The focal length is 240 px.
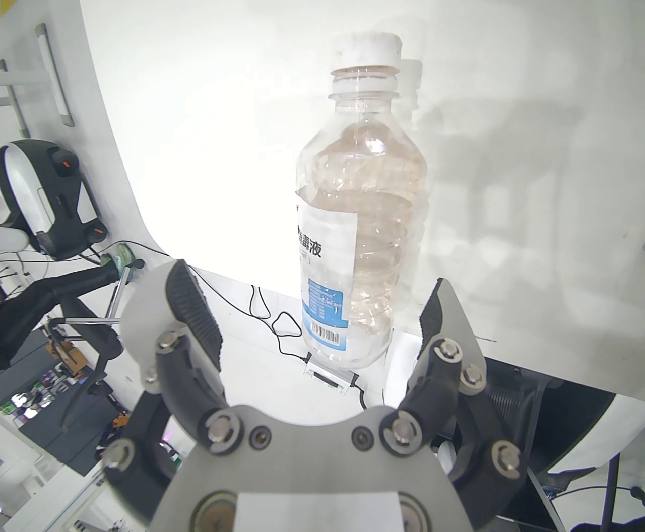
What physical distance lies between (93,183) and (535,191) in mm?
1901

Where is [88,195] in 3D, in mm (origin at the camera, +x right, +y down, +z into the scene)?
(-1363, -435, 1373)

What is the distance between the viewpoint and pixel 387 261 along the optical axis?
121 mm

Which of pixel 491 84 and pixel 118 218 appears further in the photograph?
pixel 118 218

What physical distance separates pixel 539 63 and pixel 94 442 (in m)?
6.677

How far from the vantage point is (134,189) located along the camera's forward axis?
0.264 m

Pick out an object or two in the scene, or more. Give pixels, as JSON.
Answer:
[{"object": "clear bottle", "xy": [361, 227]}]

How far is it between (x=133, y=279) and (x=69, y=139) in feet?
2.956

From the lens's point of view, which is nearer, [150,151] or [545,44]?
[545,44]

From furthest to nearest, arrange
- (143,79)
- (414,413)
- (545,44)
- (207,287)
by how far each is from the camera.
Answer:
(207,287)
(143,79)
(545,44)
(414,413)

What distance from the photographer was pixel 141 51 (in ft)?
0.575

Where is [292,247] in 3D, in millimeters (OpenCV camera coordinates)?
(-19, -18, 212)

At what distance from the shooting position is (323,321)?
0.137m

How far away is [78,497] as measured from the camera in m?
3.834

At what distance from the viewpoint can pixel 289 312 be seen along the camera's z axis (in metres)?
1.186

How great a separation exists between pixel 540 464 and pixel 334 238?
899 mm

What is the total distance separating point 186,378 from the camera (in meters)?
0.072

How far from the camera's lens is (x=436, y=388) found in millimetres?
71
